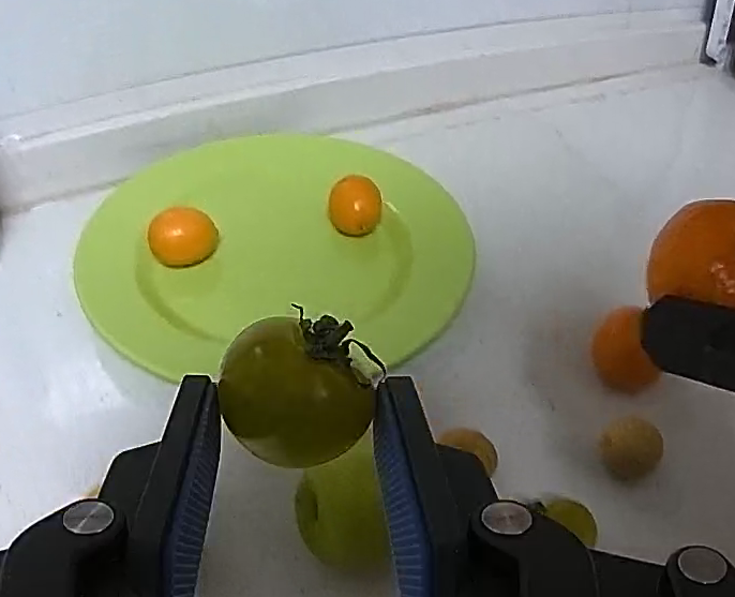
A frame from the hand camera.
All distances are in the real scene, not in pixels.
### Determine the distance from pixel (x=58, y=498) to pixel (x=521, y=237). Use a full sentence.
Taking depth into account, pixel (x=58, y=498) and pixel (x=521, y=237) are 30.0cm apart.

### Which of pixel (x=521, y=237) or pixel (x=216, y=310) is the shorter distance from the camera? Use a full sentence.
Of pixel (x=521, y=237) and pixel (x=216, y=310), the camera is closer to pixel (x=216, y=310).

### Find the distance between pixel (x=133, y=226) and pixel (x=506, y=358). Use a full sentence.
The straight-line distance between pixel (x=133, y=226) and pixel (x=506, y=358) is 22.5cm.

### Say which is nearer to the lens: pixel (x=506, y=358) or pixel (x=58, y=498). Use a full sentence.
Between pixel (x=506, y=358) and pixel (x=58, y=498), the one that comes first in depth is pixel (x=58, y=498).

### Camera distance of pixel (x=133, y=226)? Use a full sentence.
Seen from the camera, pixel (x=133, y=226) lies at a depth of 37.0cm.

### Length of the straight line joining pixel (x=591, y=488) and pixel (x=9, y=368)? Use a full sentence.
The direct distance between pixel (x=591, y=488) and pixel (x=9, y=368) works out to 29.0cm.

